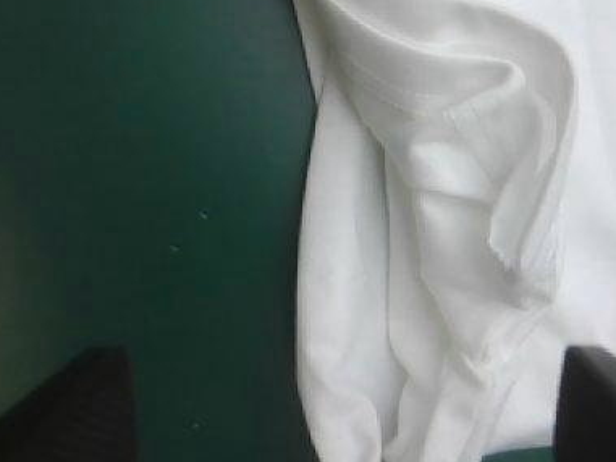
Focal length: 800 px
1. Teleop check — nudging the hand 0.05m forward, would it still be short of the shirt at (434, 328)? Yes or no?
Yes.
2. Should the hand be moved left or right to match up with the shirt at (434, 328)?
Right.
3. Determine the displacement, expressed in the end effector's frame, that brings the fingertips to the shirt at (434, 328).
0.026m right; 0.051m down; 0.108m forward.
